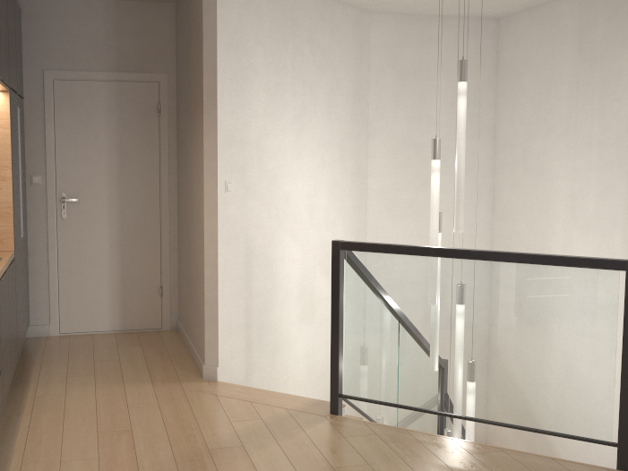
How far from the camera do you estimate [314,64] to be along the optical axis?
239 inches

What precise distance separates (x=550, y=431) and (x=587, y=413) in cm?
21

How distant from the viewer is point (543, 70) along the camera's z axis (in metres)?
6.55

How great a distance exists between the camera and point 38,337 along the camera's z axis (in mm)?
6341

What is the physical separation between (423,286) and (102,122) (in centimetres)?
331

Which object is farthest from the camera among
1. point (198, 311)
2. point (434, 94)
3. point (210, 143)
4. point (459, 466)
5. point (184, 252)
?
point (434, 94)

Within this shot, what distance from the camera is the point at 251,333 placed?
550 cm

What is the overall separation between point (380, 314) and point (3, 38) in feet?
8.99

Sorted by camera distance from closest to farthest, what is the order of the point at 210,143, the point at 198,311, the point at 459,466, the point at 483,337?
the point at 459,466 → the point at 483,337 → the point at 210,143 → the point at 198,311

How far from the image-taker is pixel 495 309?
13.4 ft

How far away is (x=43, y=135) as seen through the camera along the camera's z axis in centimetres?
622

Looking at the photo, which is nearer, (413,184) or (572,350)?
(572,350)

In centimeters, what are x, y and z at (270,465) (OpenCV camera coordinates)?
(-21, 110, 381)

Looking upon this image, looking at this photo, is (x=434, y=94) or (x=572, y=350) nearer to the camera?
(x=572, y=350)

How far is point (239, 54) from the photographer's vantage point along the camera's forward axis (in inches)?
204

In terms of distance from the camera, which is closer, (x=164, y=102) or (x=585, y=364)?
(x=585, y=364)

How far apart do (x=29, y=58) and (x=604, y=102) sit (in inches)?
171

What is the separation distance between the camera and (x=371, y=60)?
6.92 meters

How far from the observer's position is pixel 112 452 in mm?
3926

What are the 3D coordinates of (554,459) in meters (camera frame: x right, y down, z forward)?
(1.18, 1.10, 3.94)

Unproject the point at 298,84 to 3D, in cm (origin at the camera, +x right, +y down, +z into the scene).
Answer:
(-11, -112, 587)

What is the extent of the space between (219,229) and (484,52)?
134 inches

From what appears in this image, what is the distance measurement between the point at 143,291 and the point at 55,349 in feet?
3.01
